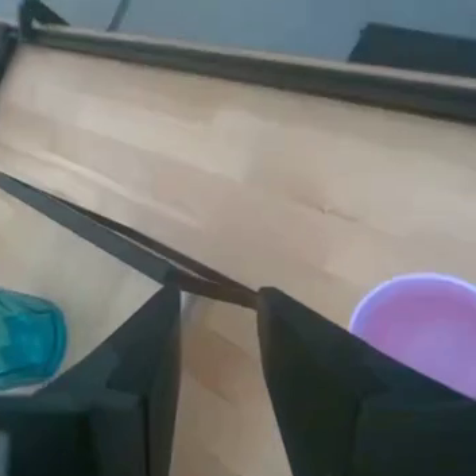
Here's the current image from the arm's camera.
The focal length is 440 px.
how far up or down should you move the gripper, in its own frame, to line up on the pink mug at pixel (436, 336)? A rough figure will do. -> 12 cm down
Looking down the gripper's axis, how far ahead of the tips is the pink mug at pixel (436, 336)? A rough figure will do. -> 18 cm
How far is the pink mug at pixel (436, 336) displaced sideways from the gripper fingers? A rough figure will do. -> 18 cm to the right
